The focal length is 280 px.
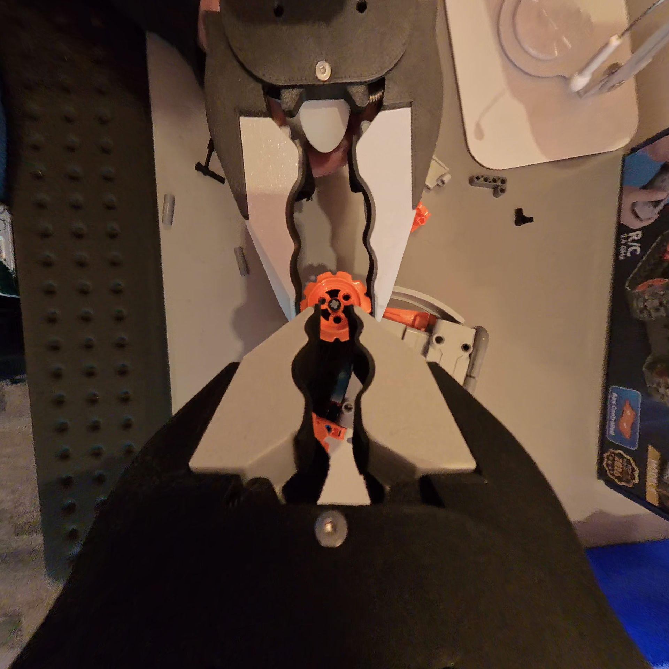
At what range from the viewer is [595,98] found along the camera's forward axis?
0.259 meters

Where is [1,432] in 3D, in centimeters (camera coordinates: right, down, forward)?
(-135.5, 39.8, 114.3)

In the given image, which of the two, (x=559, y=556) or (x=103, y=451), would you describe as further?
(x=103, y=451)

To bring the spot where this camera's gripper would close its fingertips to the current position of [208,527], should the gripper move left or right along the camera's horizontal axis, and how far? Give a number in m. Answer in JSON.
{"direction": "left", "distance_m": 0.023}

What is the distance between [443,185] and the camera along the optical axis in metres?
0.255

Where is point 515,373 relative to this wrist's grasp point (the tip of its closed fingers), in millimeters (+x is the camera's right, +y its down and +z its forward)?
(173, 53, 117)

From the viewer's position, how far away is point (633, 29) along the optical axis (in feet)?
0.858

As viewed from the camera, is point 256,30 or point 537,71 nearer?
point 256,30

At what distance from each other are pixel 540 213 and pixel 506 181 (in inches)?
1.86

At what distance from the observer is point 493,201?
0.260 metres

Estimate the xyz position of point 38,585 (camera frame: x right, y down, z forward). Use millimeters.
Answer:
(-1236, 1049, 1171)

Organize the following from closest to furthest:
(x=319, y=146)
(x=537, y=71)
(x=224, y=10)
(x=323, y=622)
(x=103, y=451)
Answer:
(x=323, y=622), (x=224, y=10), (x=319, y=146), (x=103, y=451), (x=537, y=71)

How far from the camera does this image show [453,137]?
0.254 metres

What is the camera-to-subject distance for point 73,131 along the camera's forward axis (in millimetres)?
210

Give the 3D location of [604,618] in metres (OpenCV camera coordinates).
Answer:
(0.042, 0.044, 0.043)

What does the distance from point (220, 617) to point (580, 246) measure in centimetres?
36.2

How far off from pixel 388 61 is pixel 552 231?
0.242 metres

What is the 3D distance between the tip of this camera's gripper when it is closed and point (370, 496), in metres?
0.202

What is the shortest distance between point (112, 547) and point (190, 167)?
0.893ft

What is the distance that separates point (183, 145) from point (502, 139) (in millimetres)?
281

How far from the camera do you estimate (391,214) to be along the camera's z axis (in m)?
0.136

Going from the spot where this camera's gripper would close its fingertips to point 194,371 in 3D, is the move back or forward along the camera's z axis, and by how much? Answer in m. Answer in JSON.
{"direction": "forward", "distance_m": 0.093}

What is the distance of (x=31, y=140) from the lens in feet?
0.679

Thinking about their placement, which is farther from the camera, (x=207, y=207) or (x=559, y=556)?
(x=207, y=207)

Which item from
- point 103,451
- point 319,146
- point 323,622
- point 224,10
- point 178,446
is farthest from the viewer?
point 103,451

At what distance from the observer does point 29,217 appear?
0.687ft

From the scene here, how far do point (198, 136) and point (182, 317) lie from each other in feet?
0.502
